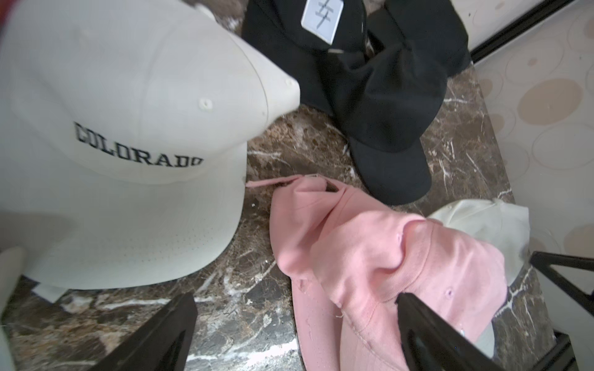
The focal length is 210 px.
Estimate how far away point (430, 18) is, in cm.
38.8
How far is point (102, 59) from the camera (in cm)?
10.8
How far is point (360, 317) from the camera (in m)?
0.163
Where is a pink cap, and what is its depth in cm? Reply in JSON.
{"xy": [357, 253], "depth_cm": 14.9}
